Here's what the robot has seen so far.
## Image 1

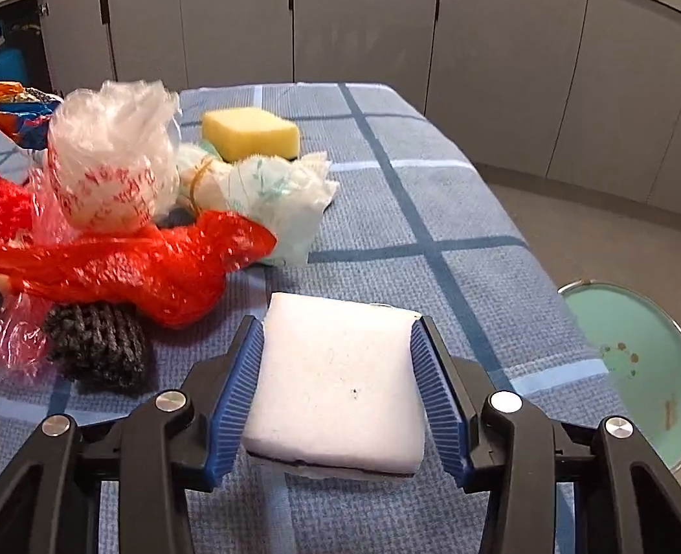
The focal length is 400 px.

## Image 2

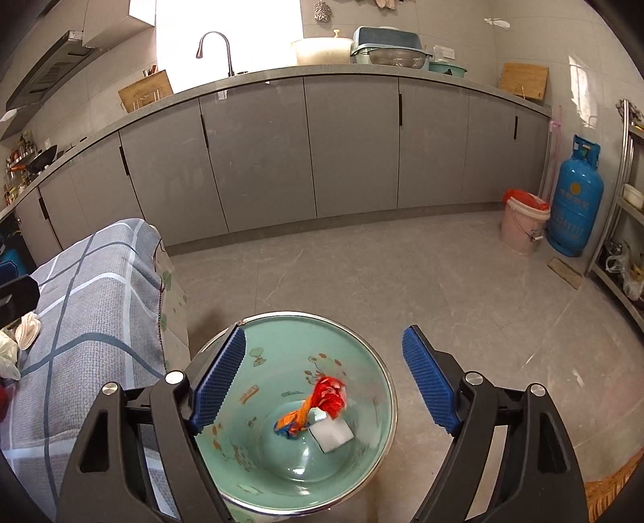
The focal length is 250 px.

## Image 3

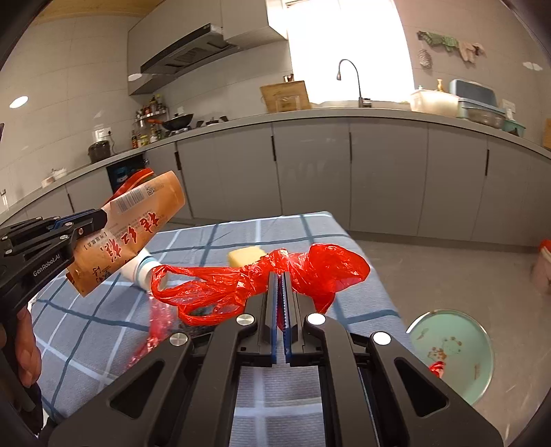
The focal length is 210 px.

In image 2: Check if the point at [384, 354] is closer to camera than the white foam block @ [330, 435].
No
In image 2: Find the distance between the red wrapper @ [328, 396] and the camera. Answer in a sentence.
I'd estimate 12.8 inches.
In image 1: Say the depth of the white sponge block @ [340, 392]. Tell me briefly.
Approximately 4.4 inches.
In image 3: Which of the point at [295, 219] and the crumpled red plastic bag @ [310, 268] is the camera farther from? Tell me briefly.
The point at [295, 219], I'd say.
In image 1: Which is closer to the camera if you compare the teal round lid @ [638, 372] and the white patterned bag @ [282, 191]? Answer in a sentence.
It looks like the white patterned bag is nearer.
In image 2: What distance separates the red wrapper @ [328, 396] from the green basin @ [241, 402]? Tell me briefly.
Around 5.1 inches.
